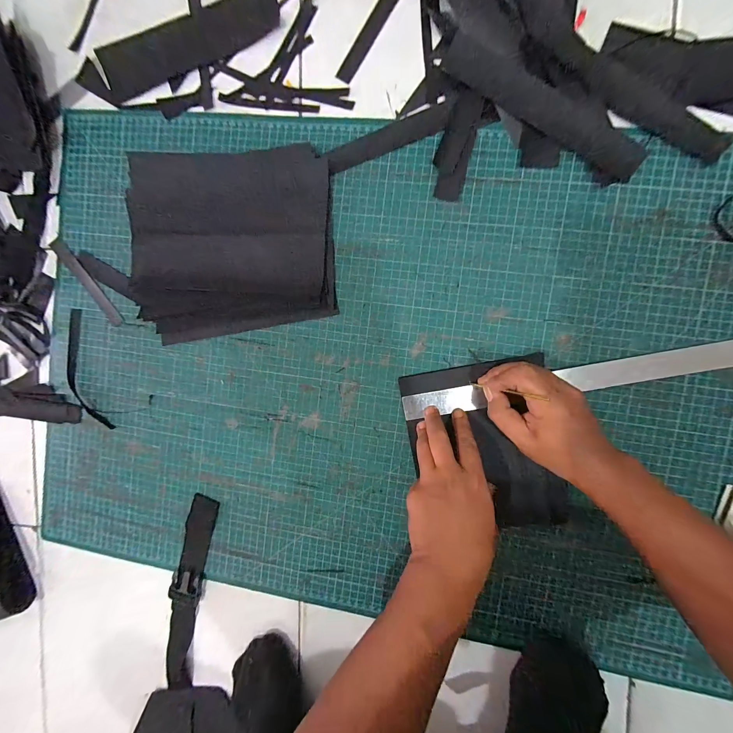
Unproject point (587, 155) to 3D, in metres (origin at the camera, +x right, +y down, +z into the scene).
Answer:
(0.237, -0.226, 0.329)

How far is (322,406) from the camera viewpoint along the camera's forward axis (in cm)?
38.6

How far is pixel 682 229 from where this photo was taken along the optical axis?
1.066 ft

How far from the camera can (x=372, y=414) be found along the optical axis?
37.7cm

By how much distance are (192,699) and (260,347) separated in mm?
492

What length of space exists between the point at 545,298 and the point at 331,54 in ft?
1.246

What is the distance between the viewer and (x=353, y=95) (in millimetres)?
363

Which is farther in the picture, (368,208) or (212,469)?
(212,469)

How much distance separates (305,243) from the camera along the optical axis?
37.7cm

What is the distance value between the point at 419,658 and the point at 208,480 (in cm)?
31.9

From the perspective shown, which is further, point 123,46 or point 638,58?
point 123,46

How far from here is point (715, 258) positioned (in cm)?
32.1

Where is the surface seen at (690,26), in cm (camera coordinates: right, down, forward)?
(32.7, -34.4, 31.1)

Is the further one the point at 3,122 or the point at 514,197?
the point at 3,122

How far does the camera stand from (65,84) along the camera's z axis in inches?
16.14

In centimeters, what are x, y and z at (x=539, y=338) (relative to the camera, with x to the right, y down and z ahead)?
(19.5, -3.2, 34.8)

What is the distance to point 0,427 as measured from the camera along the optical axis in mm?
678

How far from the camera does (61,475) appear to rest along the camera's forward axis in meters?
0.445

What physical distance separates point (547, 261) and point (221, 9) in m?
0.492

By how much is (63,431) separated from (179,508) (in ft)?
0.662

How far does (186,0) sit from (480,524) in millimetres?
680
